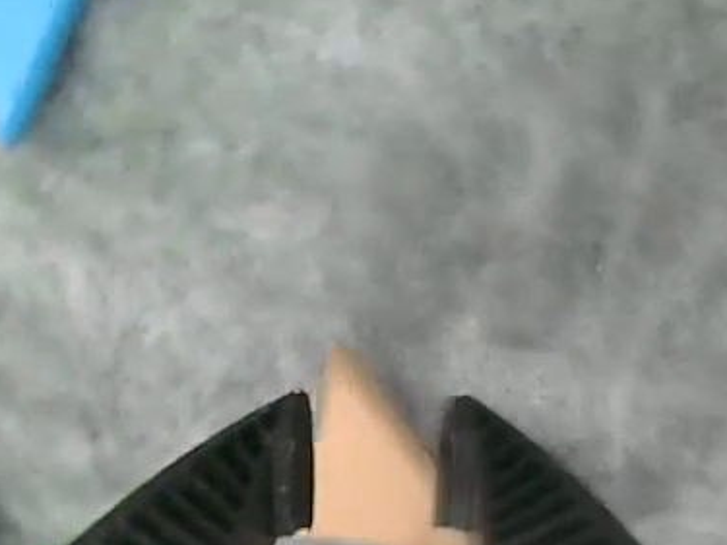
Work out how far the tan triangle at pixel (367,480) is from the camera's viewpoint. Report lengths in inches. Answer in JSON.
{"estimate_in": 5.7}
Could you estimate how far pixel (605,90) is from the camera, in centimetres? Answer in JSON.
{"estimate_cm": 12.7}
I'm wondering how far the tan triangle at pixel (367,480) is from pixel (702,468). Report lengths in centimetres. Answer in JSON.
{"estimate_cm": 5.6}
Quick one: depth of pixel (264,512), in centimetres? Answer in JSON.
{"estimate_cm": 10.9}
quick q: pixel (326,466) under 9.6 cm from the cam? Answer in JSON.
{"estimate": false}
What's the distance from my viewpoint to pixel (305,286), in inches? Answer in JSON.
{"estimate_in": 5.4}
